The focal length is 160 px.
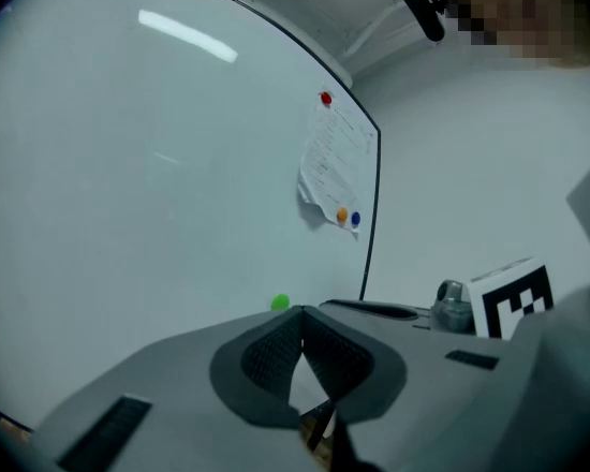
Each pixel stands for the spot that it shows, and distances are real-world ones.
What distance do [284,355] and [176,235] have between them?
155 millimetres

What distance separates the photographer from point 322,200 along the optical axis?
0.944 feet

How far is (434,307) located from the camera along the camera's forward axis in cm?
11.3

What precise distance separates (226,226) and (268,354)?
0.493ft

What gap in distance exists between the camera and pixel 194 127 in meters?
0.15

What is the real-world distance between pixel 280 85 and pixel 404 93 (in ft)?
5.51

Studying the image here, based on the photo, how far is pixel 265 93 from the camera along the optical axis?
0.20 m

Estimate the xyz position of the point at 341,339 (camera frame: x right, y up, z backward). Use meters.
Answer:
(0.023, -0.052, -0.073)

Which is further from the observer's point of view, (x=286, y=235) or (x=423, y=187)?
(x=423, y=187)

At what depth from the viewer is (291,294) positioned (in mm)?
256

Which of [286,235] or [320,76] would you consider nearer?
[286,235]

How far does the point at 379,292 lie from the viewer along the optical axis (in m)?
0.94

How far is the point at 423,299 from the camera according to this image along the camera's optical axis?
0.74 metres

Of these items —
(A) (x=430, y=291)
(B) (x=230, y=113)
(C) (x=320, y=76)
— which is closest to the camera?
(B) (x=230, y=113)

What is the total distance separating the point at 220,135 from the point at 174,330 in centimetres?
24.1

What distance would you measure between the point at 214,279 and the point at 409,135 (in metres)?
1.51

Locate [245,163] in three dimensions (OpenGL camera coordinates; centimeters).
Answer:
(-6.5, 9.4, -19.4)

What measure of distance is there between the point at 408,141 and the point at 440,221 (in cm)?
68.0

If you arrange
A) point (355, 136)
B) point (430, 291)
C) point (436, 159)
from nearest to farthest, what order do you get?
point (355, 136)
point (430, 291)
point (436, 159)

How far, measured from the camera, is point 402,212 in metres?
0.94

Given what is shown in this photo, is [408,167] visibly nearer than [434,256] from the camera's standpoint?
No

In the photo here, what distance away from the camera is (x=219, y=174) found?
0.17 m

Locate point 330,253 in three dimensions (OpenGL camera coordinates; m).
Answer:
(0.070, -0.035, -0.312)
